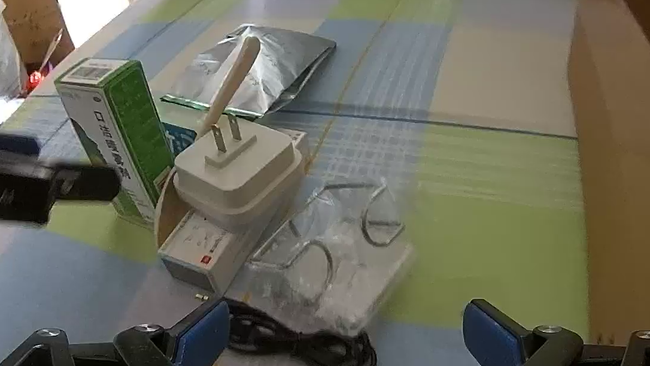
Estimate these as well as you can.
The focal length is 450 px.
Where, right or left, would the small product box at pixel (x=106, y=98) be in a top-bottom flipped copy of the picture? Answer: left
Suppose the small product box at pixel (x=106, y=98) moved straight down the image without any sideways drift. Would it end up in the left half of the frame? Answer: yes
